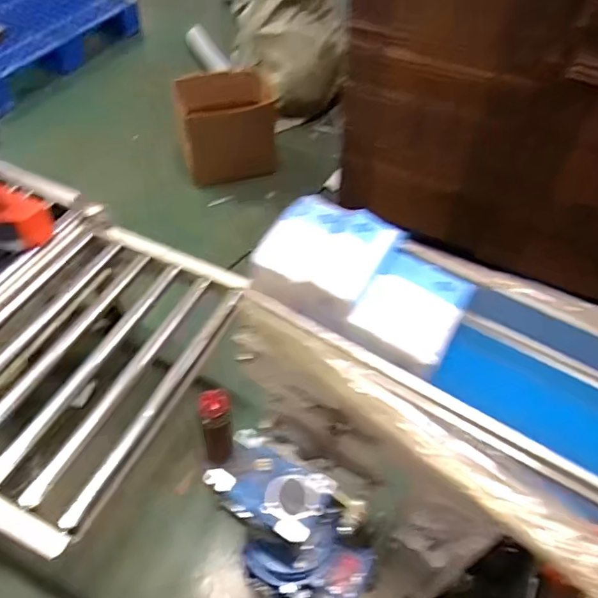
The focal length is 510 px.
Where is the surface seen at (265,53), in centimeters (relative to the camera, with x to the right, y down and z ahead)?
(-13.4, -97.8, 202.0)

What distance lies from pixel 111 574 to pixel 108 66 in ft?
7.45

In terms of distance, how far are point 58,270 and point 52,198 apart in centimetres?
21.0

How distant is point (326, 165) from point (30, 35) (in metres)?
1.44

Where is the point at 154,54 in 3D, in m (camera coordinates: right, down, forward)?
(-0.732, -1.236, 2.566)

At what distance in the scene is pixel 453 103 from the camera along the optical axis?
1298mm

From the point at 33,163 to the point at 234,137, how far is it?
3.847 ft

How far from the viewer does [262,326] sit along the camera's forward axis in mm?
521

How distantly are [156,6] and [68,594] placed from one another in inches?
96.95

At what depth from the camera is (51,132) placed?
2400 millimetres

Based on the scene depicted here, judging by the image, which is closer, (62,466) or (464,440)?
(464,440)

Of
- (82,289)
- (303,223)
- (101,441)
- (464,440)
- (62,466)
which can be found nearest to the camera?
(464,440)

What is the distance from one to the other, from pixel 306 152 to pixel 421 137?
69.2 cm

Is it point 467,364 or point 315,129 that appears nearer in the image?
point 467,364

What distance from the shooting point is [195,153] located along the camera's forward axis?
5.950 feet

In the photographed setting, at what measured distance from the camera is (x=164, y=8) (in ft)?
8.09

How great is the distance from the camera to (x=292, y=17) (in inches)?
77.75

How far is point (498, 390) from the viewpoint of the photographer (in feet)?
1.89

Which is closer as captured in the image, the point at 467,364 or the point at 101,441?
the point at 467,364

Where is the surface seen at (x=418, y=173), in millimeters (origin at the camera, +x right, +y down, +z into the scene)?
(351, -368, 1486)

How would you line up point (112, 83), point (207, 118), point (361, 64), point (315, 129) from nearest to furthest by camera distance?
1. point (361, 64)
2. point (207, 118)
3. point (315, 129)
4. point (112, 83)

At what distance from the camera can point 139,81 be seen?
2593mm

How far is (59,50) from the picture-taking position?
2.27 meters
